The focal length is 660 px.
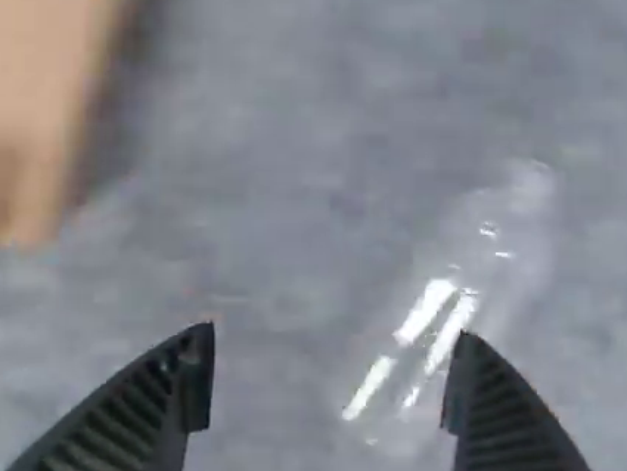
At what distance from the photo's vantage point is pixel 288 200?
0.789ft

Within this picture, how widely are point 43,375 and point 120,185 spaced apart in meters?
0.074

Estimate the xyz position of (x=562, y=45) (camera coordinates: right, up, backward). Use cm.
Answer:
(9.2, 7.0, -25.1)

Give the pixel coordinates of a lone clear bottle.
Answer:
[449,315]

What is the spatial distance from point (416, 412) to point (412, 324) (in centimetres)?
3.6

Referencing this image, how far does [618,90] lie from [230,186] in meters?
0.150

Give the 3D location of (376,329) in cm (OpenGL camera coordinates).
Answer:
(2.4, -3.6, -25.4)

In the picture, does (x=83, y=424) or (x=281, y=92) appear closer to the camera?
(x=83, y=424)

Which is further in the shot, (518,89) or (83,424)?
(518,89)

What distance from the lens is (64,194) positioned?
0.747ft

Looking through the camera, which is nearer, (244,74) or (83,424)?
(83,424)

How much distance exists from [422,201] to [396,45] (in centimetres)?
5.7

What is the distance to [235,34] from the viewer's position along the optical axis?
23.0 centimetres

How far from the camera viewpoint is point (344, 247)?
247 millimetres

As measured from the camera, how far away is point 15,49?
227mm

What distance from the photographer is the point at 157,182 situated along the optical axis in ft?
0.763

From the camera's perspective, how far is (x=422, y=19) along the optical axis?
240 mm

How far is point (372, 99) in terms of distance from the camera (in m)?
0.240
